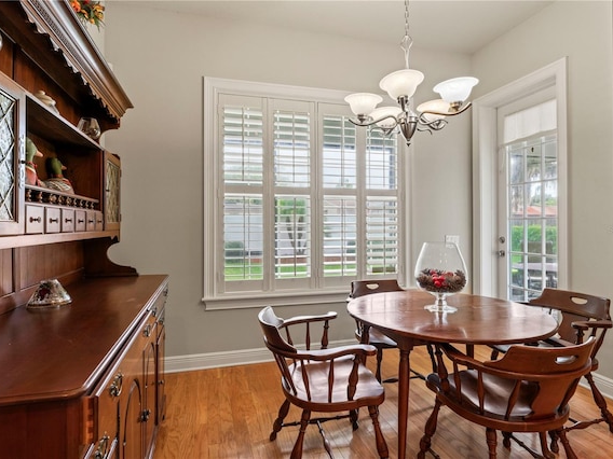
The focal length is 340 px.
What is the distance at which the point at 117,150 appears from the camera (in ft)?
9.00

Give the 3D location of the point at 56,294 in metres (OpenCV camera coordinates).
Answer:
(-1.14, 0.30, 1.53)

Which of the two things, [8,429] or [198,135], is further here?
[198,135]

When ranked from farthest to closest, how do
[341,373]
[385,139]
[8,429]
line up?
1. [385,139]
2. [341,373]
3. [8,429]

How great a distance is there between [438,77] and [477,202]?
138 centimetres

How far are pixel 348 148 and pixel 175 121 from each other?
1577 mm

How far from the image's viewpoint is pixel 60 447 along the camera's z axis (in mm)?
769

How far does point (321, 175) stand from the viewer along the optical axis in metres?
3.22

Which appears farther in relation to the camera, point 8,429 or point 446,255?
point 446,255

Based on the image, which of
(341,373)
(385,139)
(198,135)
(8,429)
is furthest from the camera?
(385,139)

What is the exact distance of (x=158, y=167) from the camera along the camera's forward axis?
2.81 m

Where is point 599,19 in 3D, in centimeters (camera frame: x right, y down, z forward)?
(211, -151, 249)

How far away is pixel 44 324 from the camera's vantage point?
1238mm

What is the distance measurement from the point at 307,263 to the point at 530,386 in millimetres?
1908

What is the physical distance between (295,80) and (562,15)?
2.22 meters

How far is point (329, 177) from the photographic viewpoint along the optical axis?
10.7 ft

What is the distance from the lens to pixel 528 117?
3.25 m

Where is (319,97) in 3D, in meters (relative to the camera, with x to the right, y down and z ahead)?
(0.13, -1.24, 3.20)

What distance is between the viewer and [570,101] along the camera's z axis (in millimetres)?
2708

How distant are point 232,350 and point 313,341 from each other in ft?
2.49

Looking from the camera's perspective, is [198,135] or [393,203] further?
[393,203]

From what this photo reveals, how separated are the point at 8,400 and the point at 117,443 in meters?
0.46

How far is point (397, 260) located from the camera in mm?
3455
